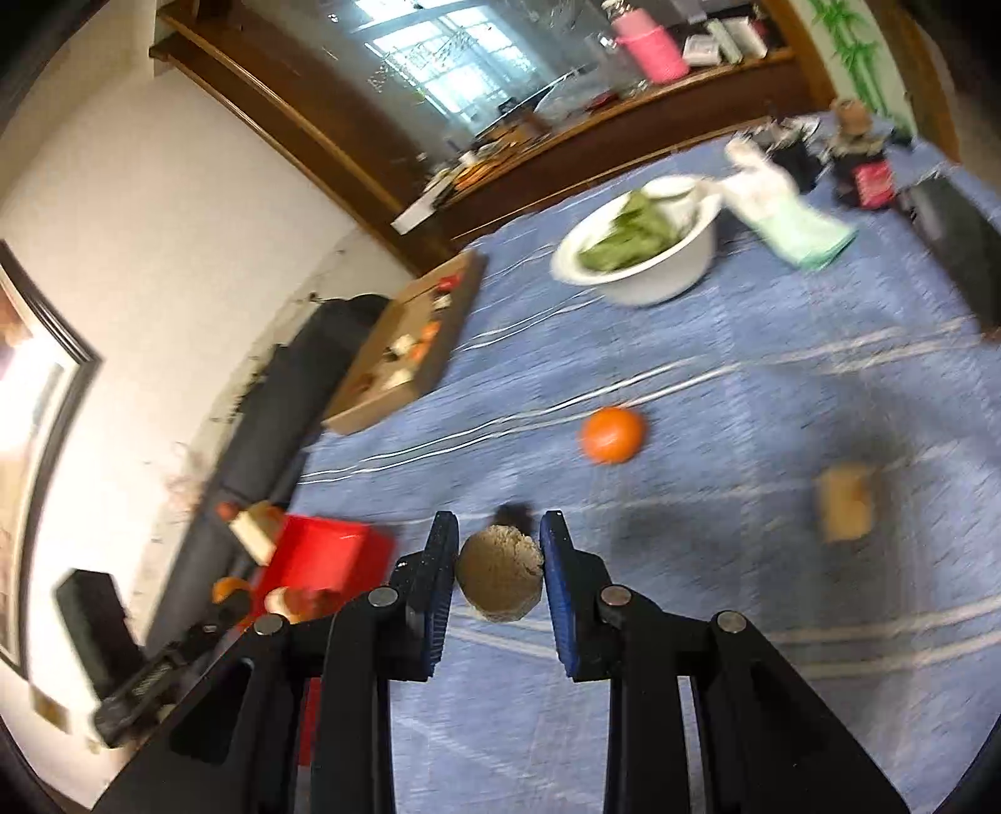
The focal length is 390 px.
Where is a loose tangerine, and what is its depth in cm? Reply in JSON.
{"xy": [612, 433], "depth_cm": 20.3}
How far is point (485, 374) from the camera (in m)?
0.367
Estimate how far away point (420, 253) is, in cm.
139.0
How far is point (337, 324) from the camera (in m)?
1.262
